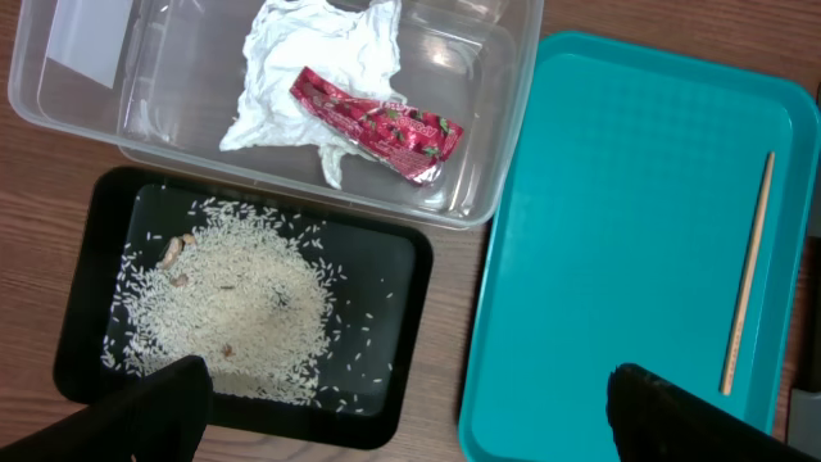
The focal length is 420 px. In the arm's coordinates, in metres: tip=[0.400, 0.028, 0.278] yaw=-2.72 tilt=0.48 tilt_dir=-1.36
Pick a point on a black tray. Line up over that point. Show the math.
Black tray: at (382, 250)
Going straight down, the gripper lands at: (377, 273)
Gap right in the image ≈ 0.005 m
Gap up in the image ≈ 0.020 m
Image right, in the arm's axes = (cos(yaw), sin(yaw)) = (cos(-2.72), sin(-2.72)) = (-0.912, -0.409)
Image up, in the arm's axes = (-sin(yaw), cos(yaw)) = (0.409, -0.912)
Move = gap right × image right + gap up × image up = 0.005 × (-0.912, -0.409) + 0.020 × (0.409, -0.912) = (0.004, -0.020) m
New position = tip + move = (0.400, 0.028) + (0.004, -0.020) = (0.404, 0.008) m
Distance to move = √(0.004² + (-0.020)²) = 0.02040 m
Lined up already (within 0.02 m)? 0.02040 ≥ 0.02, so no
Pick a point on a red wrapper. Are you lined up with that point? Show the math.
Red wrapper: at (408, 136)
Going straight down, the gripper lands at: (377, 273)
Gap right in the image ≈ 0.023 m
Gap up in the image ≈ 0.114 m
Image right, in the arm's axes = (cos(yaw), sin(yaw)) = (cos(-2.72), sin(-2.72)) = (-0.912, -0.409)
Image up, in the arm's axes = (-sin(yaw), cos(yaw)) = (0.409, -0.912)
Move = gap right × image right + gap up × image up = 0.023 × (-0.912, -0.409) + 0.114 × (0.409, -0.912) = (0.026, -0.113) m
New position = tip + move = (0.400, 0.028) + (0.026, -0.113) = (0.426, -0.085) m
Distance to move = √(0.026² + (-0.113)²) = 0.116 m
Lined up (within 0.02 m)? 0.116 ≥ 0.02, so no
